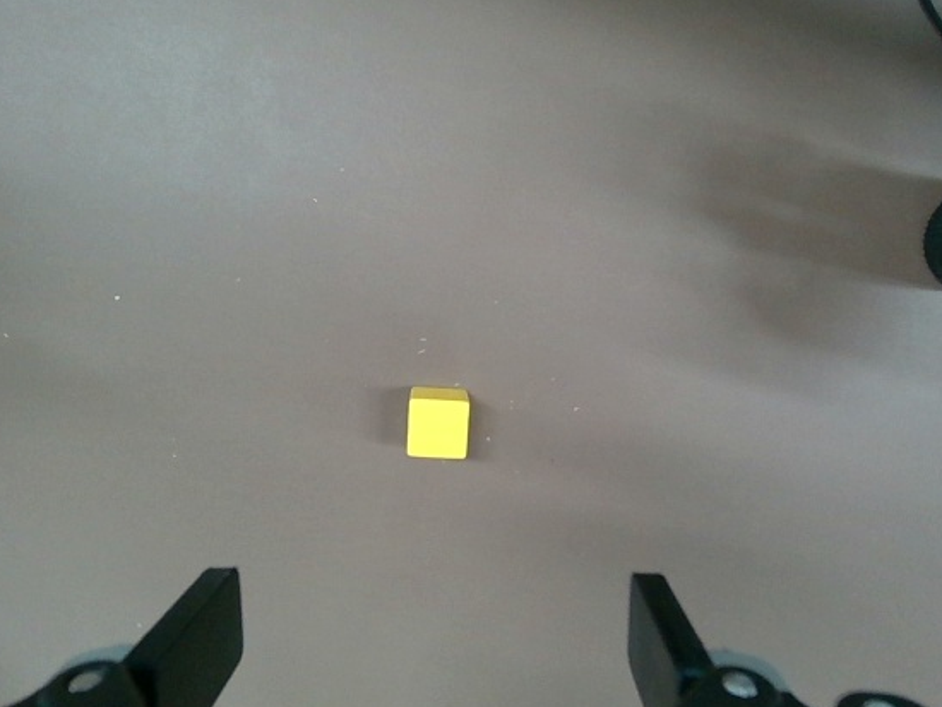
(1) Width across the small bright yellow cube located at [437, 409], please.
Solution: Just about 4.9 centimeters.
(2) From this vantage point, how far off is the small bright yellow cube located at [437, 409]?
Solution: Close to 54.7 centimeters.
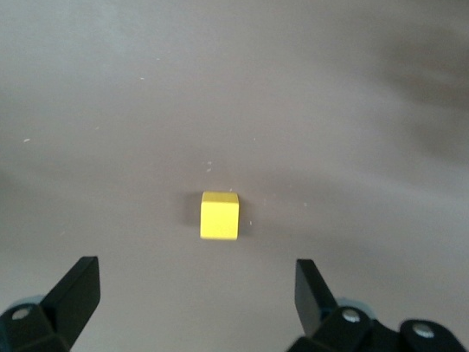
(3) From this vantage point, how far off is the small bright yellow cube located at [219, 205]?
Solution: Close to 44.3 centimeters.
